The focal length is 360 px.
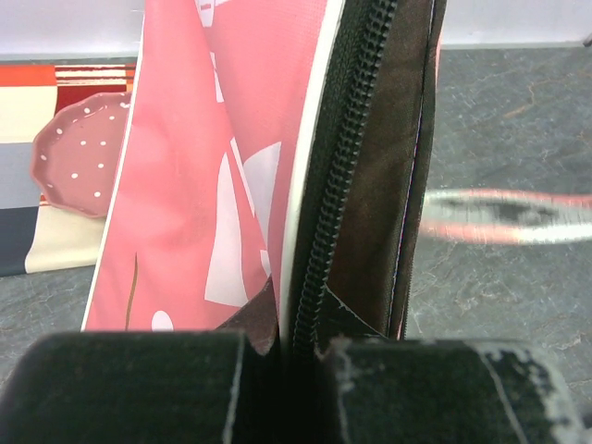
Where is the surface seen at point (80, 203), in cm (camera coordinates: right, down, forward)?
(-25.9, -2.4, 42.3)

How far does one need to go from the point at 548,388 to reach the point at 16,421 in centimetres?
4.6

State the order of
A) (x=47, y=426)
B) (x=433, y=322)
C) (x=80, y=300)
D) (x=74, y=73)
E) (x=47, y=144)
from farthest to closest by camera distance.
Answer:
(x=74, y=73), (x=47, y=144), (x=433, y=322), (x=80, y=300), (x=47, y=426)

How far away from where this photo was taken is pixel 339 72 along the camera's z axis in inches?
2.91

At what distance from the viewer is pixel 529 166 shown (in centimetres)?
55.6

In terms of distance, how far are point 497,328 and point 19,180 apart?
604mm

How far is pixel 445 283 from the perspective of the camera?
0.449 metres

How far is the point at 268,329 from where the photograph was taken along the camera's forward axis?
0.268 ft

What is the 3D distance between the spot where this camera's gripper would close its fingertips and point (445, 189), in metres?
0.426

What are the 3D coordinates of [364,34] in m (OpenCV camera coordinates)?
(0.013, -0.039, 0.074)

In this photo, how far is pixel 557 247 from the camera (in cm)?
49.6

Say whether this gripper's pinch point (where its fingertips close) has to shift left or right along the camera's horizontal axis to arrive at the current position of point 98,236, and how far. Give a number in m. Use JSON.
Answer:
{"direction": "left", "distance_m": 0.231}

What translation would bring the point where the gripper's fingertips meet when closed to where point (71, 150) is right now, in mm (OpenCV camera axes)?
(-289, -111, 306)

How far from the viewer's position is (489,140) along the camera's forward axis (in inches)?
22.52

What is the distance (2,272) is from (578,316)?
676mm

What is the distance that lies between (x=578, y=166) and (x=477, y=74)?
22.7 centimetres

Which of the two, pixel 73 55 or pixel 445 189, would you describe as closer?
pixel 445 189

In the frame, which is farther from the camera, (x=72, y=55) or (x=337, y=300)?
(x=72, y=55)

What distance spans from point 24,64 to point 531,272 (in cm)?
75.8

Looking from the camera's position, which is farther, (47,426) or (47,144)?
(47,144)

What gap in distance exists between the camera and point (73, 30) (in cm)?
53.7

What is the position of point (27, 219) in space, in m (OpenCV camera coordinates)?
(-0.318, -0.004, 0.416)

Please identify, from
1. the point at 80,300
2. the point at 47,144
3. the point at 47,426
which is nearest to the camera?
the point at 47,426

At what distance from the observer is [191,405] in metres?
0.031

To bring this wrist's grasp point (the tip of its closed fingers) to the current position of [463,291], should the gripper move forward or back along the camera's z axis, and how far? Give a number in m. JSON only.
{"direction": "forward", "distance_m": 0.297}

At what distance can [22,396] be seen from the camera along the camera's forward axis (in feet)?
0.102

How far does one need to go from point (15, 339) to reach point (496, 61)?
2.722 feet
